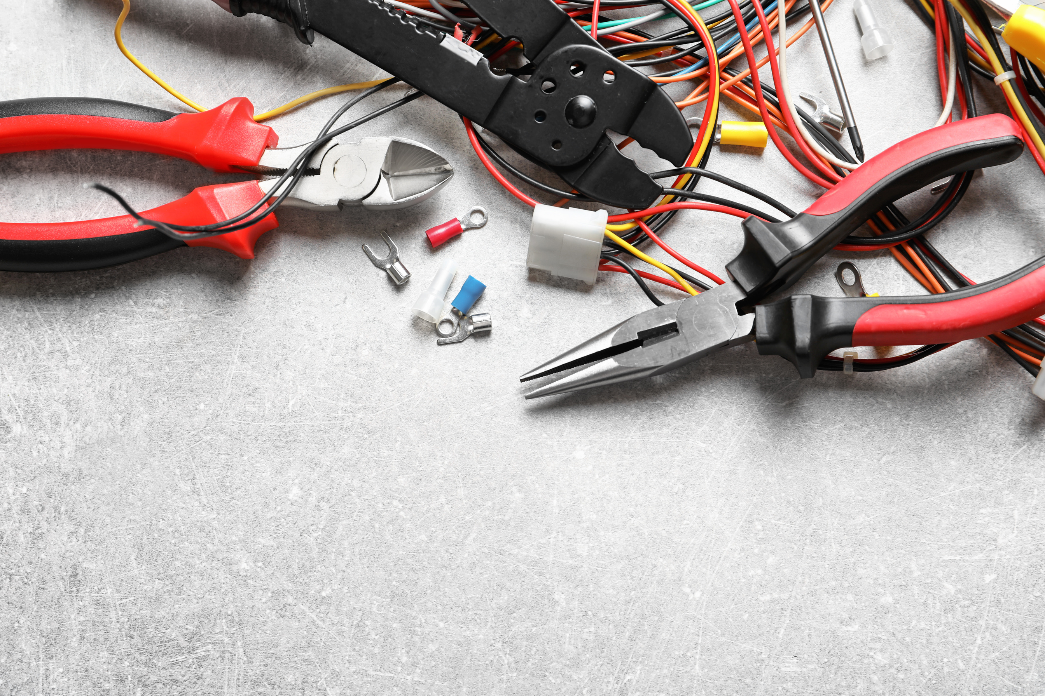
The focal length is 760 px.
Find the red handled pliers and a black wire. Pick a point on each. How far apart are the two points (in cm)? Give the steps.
Red handled pliers: pixel (796, 256), depth ≈ 19.8 cm
Black wire: pixel (284, 178), depth ≈ 21.1 cm
Gap in the image plane ≈ 13.9 cm
Depth gap = 21.1 − 19.8 = 1.3 cm
Straight-line distance = √(gap in the image plane² + depth gap²) = √(13.9² + 1.3²) = 14.0 cm
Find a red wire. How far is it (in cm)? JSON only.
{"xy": [679, 254], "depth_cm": 22.5}
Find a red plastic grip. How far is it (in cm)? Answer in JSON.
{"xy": [910, 155], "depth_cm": 19.8}
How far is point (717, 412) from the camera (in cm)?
22.1
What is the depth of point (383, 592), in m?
0.21
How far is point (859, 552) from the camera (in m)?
0.22
